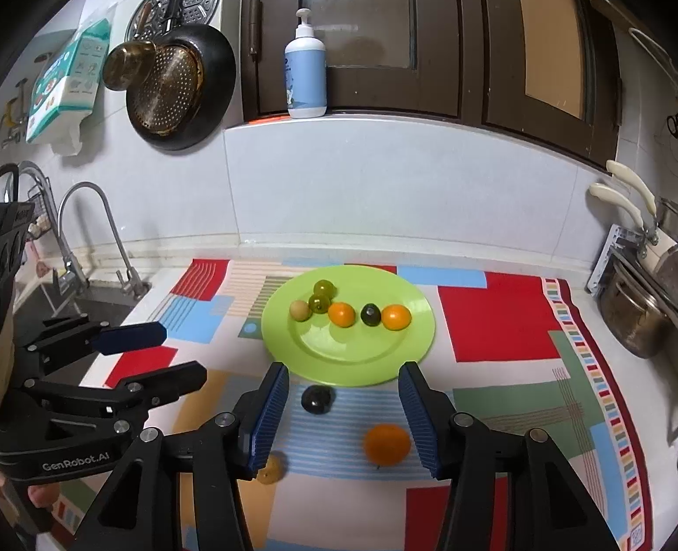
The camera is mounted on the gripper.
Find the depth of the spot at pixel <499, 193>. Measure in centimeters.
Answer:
36.1 cm
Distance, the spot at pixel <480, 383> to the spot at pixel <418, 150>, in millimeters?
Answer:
320 mm
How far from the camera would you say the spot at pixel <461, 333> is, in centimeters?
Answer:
32.8 cm
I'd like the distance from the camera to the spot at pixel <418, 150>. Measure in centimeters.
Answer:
34.8 cm
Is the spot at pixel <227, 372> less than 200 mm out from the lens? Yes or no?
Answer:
no
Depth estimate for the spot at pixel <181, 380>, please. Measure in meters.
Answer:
0.116 m
